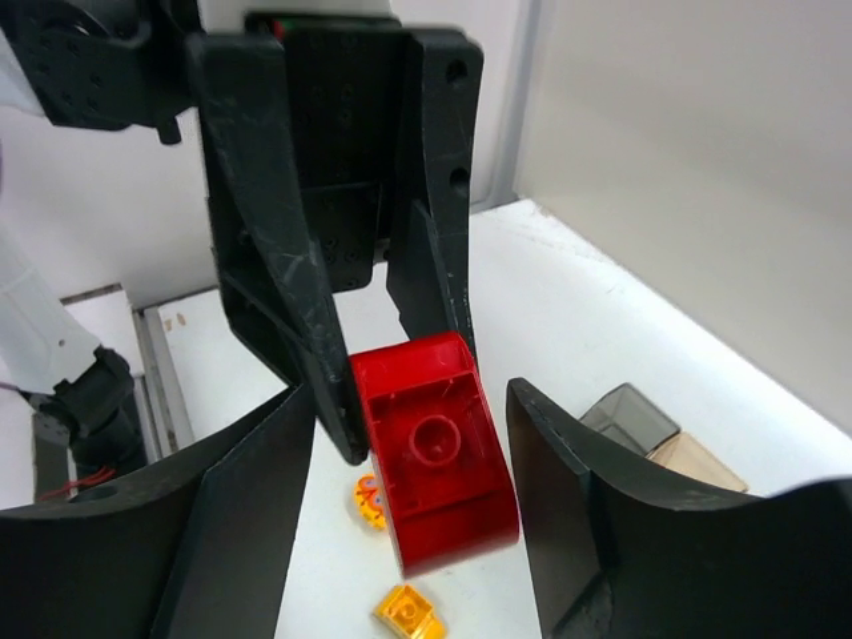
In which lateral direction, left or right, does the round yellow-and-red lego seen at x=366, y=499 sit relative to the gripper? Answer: left
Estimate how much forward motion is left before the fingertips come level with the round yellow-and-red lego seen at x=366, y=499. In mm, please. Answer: 121 millimetres
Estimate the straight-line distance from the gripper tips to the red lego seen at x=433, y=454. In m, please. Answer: 0.02 metres
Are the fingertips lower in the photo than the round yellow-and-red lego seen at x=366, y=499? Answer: no
